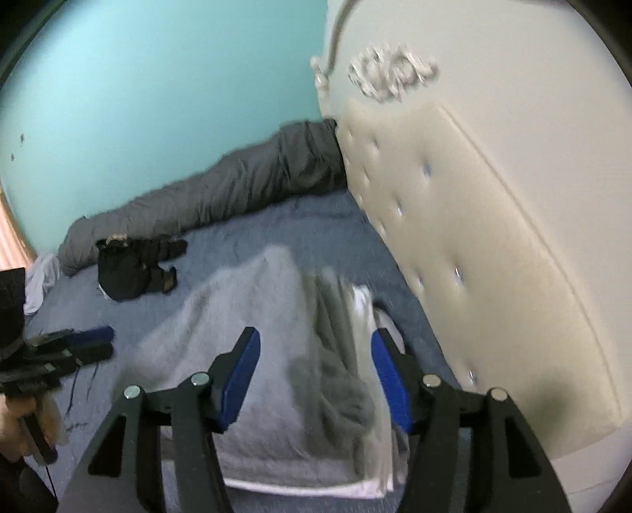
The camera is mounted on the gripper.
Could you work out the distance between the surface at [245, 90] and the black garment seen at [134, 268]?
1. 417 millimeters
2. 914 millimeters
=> 2
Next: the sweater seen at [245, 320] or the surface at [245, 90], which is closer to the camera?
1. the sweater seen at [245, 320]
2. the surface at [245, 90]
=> 1
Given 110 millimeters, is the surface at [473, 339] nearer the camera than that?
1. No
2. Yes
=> 1
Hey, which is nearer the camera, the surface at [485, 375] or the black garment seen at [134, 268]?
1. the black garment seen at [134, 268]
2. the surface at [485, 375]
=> 2
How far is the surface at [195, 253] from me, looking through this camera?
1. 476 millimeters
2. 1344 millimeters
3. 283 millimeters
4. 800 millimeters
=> 4
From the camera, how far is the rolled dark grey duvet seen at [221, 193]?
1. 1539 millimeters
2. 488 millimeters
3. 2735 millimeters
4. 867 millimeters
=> 4
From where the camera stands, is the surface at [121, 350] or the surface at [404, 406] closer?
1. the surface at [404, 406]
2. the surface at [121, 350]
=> 1
